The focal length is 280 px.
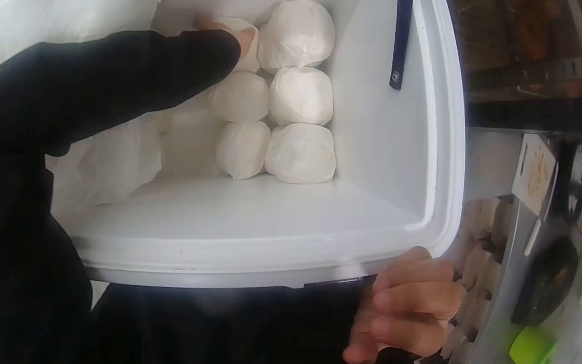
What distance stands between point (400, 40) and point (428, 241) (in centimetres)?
16.0

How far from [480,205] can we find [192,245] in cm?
147.6

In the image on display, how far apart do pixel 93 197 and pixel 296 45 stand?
0.286m

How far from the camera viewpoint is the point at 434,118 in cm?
19.5

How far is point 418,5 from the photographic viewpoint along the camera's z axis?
17.8 centimetres

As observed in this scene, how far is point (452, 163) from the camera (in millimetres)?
187

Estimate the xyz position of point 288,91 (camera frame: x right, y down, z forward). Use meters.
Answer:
(0.000, -0.116, 0.345)

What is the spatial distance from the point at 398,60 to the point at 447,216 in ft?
0.436

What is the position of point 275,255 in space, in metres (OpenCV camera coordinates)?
(-0.009, 0.048, 0.180)

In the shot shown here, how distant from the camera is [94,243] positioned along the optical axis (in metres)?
0.162

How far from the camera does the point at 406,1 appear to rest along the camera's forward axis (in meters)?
0.176

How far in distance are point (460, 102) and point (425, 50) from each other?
48 millimetres

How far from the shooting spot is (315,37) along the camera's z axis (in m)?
0.308

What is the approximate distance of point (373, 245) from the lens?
0.188 m

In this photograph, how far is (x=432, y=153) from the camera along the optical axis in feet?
0.654

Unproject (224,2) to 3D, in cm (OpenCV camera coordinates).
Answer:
(-7.9, -24.1, 31.0)

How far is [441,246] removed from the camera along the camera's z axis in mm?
193
